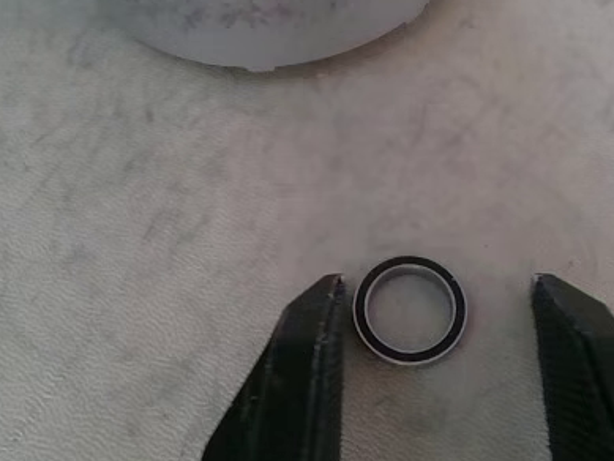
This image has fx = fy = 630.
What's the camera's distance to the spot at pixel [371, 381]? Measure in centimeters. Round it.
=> That's 11 cm.
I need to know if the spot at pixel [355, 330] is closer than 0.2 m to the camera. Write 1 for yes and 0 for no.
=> 1
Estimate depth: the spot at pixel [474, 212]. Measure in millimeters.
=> It's roughly 120 mm from the lens.
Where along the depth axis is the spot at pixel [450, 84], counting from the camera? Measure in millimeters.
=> Its depth is about 134 mm.
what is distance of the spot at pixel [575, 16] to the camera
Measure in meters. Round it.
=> The depth is 0.14 m.
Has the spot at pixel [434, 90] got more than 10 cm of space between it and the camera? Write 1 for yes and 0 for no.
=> 1
